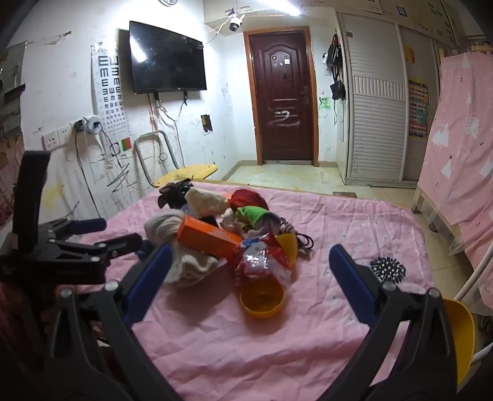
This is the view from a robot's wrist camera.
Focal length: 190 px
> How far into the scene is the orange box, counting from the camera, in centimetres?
about 18.6 cm
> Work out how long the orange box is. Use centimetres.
about 6.2 cm
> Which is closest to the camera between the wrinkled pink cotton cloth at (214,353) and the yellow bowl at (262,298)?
the wrinkled pink cotton cloth
